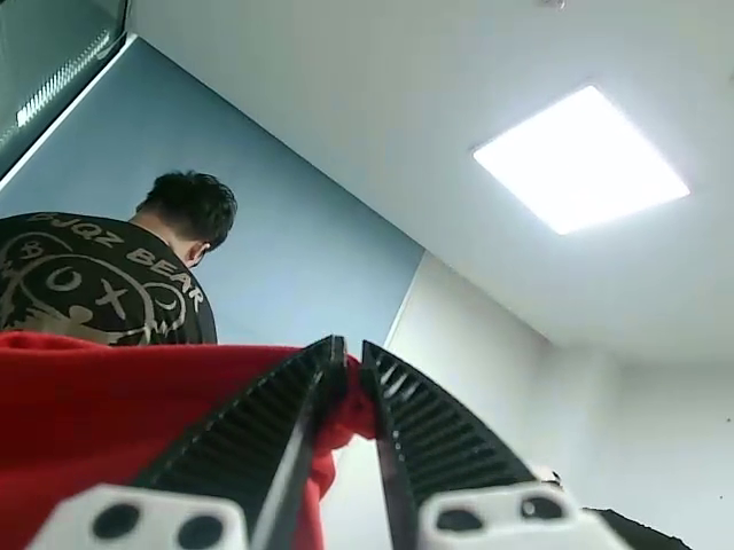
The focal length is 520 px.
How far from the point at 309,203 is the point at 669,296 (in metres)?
1.428

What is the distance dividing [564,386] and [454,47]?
1796mm

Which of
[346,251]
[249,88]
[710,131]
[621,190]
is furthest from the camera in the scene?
[346,251]

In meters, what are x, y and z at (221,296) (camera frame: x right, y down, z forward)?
(-0.578, 0.077, 1.913)

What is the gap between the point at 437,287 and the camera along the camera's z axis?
7.953ft

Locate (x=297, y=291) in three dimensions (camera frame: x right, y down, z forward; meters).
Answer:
(-0.323, 0.065, 2.067)

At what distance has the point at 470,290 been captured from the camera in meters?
2.516

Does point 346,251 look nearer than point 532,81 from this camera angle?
No

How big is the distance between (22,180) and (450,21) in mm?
1374

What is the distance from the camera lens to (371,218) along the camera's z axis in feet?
7.475

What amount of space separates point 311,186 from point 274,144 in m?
0.218

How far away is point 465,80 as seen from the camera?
144.3 cm

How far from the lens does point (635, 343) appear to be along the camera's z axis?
90.36 inches

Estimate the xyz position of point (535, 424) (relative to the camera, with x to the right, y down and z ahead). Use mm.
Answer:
(765, 729, 2535)

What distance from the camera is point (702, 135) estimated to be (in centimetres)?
129.4

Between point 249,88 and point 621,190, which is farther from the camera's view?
point 249,88

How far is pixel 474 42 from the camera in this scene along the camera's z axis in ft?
4.357

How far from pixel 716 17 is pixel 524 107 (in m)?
0.485

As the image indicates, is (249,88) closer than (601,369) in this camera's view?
Yes

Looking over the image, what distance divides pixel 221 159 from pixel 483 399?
158.3cm

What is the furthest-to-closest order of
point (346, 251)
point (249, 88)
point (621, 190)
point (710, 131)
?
point (346, 251), point (249, 88), point (621, 190), point (710, 131)

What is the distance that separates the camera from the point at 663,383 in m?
2.388

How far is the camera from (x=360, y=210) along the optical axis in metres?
2.255
